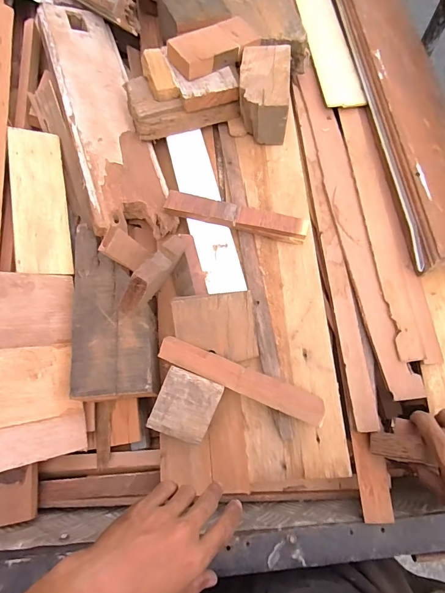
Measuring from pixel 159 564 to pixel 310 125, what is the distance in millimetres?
674

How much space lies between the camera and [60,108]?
1.971ft

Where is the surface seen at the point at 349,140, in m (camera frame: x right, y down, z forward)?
(0.225, -0.275, 0.625)

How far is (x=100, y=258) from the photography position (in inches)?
20.85

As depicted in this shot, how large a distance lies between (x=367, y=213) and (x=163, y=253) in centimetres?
33.2

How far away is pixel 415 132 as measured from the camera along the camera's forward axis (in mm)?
566

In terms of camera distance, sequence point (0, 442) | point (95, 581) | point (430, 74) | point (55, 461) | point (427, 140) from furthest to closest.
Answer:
point (430, 74)
point (427, 140)
point (55, 461)
point (0, 442)
point (95, 581)

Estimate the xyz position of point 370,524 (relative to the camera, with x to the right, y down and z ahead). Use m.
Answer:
(0.182, 0.280, 0.435)

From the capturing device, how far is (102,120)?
601 millimetres

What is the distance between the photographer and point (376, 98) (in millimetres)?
610

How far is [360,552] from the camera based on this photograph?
1.391 ft

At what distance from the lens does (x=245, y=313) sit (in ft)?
1.623

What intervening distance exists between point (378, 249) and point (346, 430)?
27.0 centimetres

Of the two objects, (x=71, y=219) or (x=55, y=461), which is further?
(x=71, y=219)

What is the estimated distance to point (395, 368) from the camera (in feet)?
1.563

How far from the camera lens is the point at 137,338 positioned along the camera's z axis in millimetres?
480

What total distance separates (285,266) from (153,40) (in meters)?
0.581

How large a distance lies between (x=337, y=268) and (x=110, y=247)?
0.333m

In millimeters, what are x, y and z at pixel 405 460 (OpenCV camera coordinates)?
(214, 191, 414)

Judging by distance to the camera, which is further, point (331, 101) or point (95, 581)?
point (331, 101)

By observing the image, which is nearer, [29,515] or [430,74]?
[29,515]

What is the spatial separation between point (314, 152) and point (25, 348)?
1.819 feet

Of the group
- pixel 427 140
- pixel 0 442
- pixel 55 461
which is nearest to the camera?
pixel 0 442
